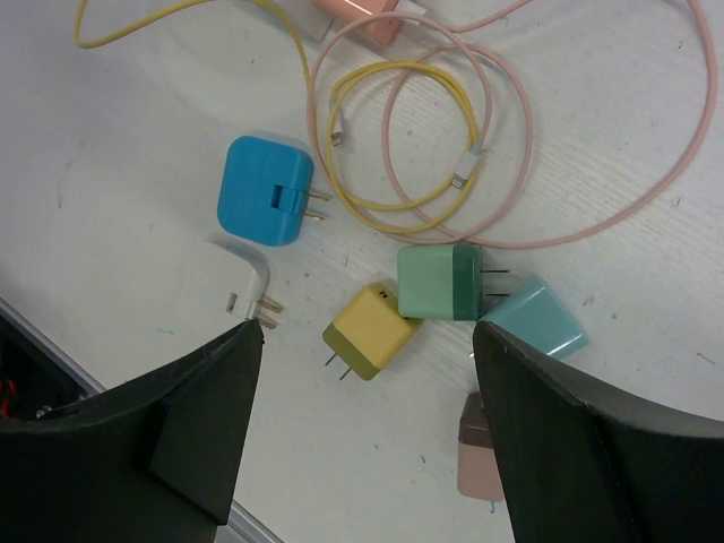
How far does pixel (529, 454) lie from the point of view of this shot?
9.7 cm.
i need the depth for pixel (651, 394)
23.6 cm.
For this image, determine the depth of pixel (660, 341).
23.2 cm.
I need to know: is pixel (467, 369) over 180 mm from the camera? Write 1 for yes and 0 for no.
1
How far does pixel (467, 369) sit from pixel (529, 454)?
17.2 cm.
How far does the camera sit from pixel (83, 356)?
37.5 cm.
